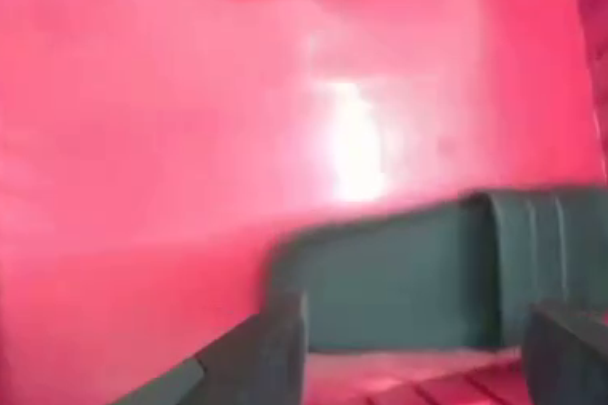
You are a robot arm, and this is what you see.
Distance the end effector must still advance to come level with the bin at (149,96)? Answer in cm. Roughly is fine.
22 centimetres
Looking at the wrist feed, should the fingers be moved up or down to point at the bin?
up
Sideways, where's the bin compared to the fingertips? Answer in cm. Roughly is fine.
14 centimetres to the left
